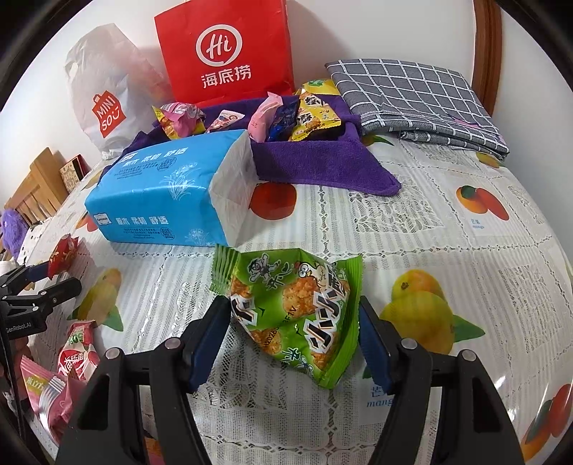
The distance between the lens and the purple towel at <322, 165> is 18.4 cm.
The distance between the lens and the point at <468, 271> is 12.4 cm.
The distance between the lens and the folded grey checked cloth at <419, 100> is 27.9 cm.
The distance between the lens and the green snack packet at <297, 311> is 9.8 cm.
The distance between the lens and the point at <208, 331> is 8.0 cm.
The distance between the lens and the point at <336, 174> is 18.6 cm.
